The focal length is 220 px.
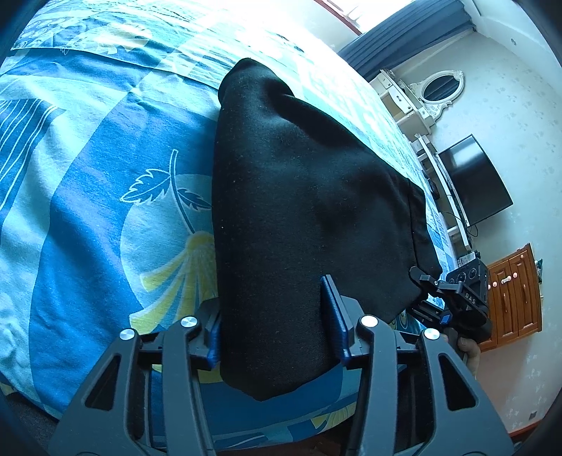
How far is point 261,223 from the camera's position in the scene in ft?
0.270

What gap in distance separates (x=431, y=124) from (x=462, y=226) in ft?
4.998

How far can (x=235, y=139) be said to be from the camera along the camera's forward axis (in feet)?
0.305

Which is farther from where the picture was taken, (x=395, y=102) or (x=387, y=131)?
(x=395, y=102)

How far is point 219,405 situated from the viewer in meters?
0.079

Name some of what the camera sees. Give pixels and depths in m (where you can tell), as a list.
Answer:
- blue patterned bed sheet (88, 182)
- white dresser (404, 98): 1.955 m
- television (474, 179)
- wooden cabinet (516, 295)

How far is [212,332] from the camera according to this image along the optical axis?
67 mm

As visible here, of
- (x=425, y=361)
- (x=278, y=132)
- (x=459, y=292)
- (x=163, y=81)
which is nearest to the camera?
(x=425, y=361)

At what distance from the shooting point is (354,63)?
2.342 m

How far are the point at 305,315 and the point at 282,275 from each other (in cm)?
1.9

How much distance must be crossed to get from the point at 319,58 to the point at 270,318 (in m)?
0.890

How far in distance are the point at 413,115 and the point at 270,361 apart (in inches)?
106.57

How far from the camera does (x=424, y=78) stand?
6.937ft

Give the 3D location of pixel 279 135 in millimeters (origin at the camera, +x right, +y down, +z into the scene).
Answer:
(-1, -50, 111)

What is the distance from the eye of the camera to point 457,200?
148.1cm

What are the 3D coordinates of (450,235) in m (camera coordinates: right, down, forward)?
(1.462, 0.074, 1.444)

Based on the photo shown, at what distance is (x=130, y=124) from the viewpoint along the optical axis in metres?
0.111

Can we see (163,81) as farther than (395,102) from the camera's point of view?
No
